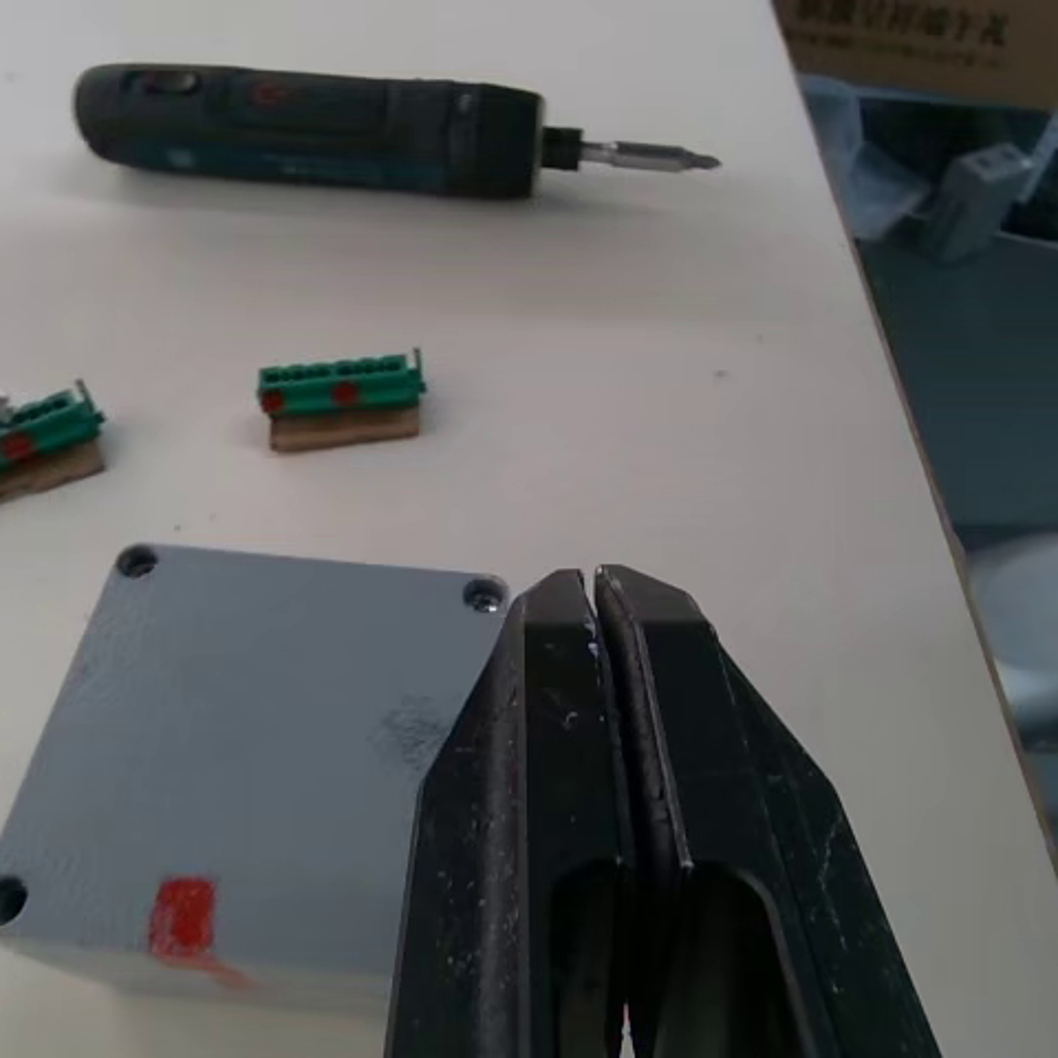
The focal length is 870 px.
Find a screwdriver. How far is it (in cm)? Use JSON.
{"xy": [435, 137], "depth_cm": 29.9}
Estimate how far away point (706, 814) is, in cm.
6.1
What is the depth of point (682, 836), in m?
0.06
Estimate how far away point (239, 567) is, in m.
0.17
